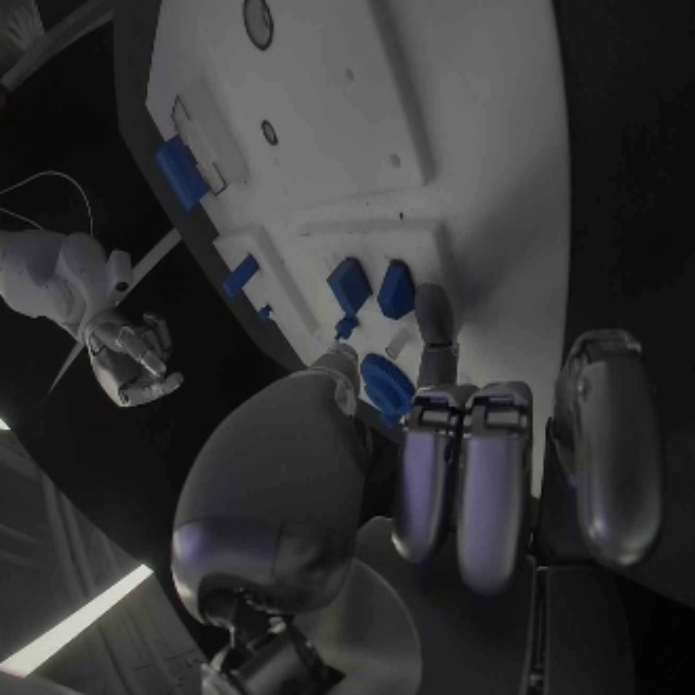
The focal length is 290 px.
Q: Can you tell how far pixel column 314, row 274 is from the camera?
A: The depth is 24.3 cm.
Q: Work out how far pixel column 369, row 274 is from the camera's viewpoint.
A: Roughly 16.5 cm from the viewpoint.
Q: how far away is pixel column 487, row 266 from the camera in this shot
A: Its depth is about 11.2 cm.
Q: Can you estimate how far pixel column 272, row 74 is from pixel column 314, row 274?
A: Around 14.0 cm.
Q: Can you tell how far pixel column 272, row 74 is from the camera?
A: Approximately 11.3 cm.
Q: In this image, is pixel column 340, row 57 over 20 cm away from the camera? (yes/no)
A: no
